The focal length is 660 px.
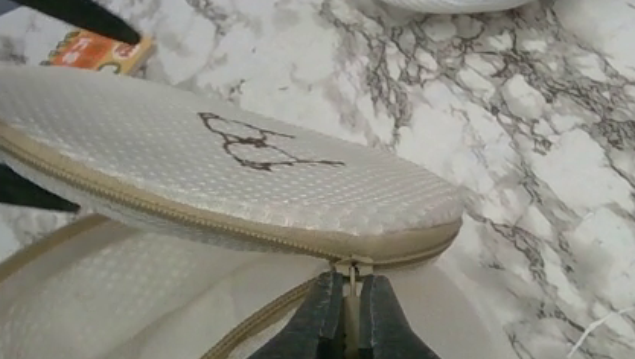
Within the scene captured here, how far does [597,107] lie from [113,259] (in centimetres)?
29.8

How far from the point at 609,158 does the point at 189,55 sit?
0.320m

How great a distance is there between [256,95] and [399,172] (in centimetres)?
28.7

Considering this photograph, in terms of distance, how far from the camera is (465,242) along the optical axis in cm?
34.6

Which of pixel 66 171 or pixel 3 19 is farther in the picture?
pixel 3 19

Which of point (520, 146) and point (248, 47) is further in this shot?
point (248, 47)

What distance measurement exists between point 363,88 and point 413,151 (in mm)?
70

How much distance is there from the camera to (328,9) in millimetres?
513

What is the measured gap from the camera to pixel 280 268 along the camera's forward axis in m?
0.169

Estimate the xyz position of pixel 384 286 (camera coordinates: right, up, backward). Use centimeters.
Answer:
(1.4, -2.2, -13.2)

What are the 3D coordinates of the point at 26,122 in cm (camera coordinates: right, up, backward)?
(-7.3, 1.4, -17.5)

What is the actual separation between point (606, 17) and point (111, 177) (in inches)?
14.72

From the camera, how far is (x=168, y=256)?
0.186 m

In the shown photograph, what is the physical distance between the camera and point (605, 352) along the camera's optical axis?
0.287 meters

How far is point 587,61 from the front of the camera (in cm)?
40.5

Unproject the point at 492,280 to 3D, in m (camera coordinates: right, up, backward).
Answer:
(0.089, -0.051, -0.326)

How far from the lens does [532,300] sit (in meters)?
0.313

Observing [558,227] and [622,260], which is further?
[558,227]

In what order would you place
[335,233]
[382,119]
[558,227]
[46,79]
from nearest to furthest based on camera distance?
[335,233] → [46,79] → [558,227] → [382,119]

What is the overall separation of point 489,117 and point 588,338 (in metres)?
0.154

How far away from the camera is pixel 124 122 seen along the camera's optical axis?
0.631 feet

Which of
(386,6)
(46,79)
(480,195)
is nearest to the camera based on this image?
(46,79)

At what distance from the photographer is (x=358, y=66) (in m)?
0.461
